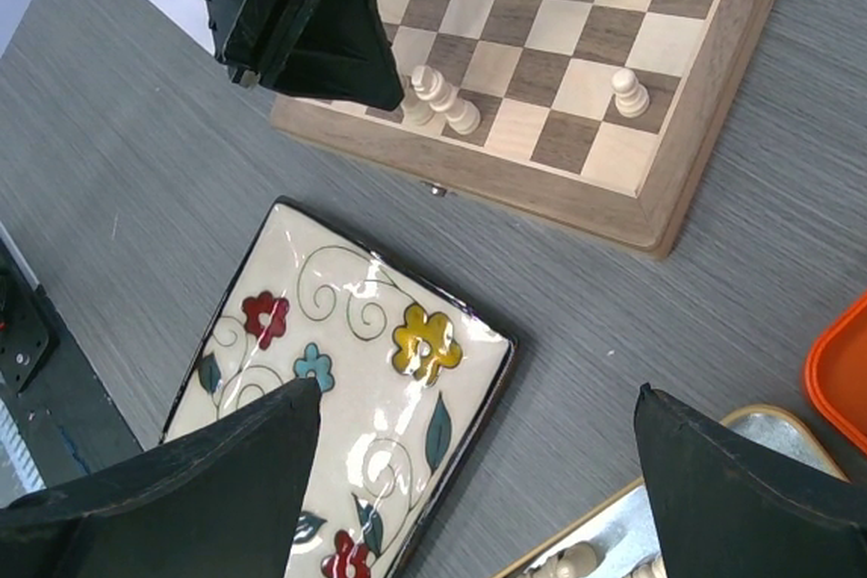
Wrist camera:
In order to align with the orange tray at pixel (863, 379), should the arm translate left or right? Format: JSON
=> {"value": "right"}
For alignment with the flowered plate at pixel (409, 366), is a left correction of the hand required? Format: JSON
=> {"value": true}
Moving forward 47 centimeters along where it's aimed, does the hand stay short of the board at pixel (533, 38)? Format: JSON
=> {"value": false}
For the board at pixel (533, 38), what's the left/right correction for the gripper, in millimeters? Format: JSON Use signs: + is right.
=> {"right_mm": 28}
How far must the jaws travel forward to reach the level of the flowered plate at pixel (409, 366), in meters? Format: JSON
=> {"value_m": 0.123}
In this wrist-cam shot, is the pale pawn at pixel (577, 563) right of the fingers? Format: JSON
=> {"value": true}
